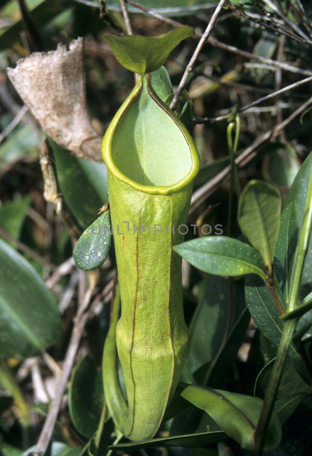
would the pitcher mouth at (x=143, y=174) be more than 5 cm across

nope

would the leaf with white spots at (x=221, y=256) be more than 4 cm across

nope

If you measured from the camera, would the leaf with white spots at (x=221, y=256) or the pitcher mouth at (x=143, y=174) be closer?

the leaf with white spots

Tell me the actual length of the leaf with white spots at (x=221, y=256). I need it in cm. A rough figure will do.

4 cm

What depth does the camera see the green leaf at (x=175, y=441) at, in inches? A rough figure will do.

11 in

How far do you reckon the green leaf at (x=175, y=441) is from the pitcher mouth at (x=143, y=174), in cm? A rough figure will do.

13 cm

